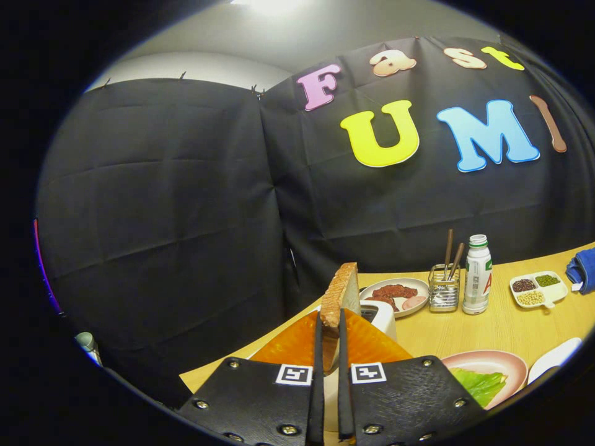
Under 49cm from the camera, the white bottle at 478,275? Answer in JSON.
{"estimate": true}
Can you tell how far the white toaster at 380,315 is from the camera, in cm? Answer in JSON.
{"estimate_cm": 19.7}
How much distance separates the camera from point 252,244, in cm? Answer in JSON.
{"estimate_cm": 82.6}
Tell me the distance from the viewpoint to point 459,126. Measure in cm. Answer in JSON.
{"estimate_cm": 44.0}
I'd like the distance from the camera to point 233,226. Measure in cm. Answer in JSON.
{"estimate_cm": 77.0}
